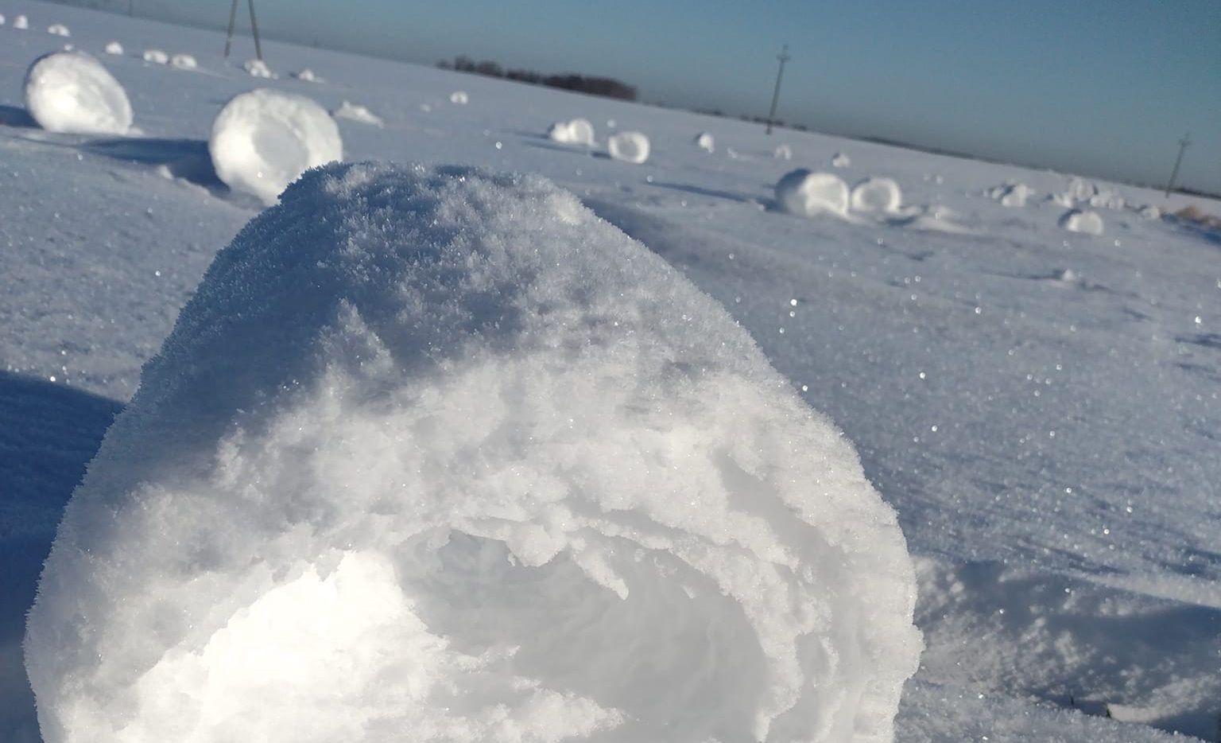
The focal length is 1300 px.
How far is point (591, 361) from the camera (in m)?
1.655
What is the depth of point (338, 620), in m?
1.828
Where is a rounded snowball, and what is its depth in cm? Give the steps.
Pixel: (271, 141)
Opposite edges: (210, 153), (337, 127)
Span in pixels = √((337 − 210)² + (153 − 127)²) = 130 px
Real span ≈ 38.0 cm
Depth = focal length × real span ÷ span in pixels = 1300 × 38.0 ÷ 130 = 380.0 cm
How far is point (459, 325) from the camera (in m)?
1.656
